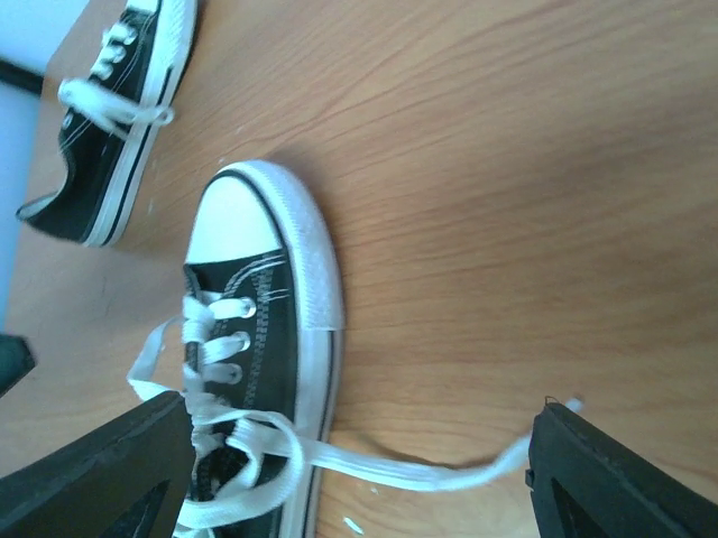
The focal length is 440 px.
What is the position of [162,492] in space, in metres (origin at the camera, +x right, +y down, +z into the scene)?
(-0.038, 0.043, 0.083)

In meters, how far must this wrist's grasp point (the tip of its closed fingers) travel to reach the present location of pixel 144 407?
0.045

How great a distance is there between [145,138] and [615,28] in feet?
1.142

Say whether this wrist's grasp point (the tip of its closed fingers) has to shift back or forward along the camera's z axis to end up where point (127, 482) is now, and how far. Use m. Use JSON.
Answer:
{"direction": "back", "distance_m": 0.025}

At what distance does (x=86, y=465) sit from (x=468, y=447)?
0.126m

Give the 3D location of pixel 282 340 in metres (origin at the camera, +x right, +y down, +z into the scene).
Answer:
(-0.033, 0.031, 0.187)

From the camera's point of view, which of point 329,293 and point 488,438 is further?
point 329,293

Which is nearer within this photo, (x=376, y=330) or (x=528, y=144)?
(x=528, y=144)

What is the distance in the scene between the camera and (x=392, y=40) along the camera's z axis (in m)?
0.213

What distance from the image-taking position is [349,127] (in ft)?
0.730

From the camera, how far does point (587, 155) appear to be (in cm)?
14.7

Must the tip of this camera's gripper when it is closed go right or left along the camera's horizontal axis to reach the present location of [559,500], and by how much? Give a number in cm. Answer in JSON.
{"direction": "right", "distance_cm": 3.6}

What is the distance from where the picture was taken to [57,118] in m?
0.604

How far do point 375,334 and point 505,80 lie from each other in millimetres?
116

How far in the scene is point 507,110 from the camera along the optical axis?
0.168 meters

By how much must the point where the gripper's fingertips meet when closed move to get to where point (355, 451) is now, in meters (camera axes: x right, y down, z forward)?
(-0.003, 0.044, 0.092)

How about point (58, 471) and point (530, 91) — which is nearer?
point (58, 471)

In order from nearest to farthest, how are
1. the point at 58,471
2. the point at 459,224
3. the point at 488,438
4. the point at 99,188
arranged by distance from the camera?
1. the point at 58,471
2. the point at 488,438
3. the point at 459,224
4. the point at 99,188

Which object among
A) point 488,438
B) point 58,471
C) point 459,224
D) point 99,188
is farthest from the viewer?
point 99,188

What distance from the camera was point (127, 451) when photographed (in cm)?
7.1

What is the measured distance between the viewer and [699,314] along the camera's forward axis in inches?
4.75

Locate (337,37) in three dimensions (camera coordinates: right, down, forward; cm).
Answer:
(-1.2, -12.7, 24.1)

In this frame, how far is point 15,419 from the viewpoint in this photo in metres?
0.498

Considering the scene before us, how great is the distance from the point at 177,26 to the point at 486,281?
12.58 inches

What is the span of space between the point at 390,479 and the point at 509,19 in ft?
0.607

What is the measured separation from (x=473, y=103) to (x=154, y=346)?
18.7 cm

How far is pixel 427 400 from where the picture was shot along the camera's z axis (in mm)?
170
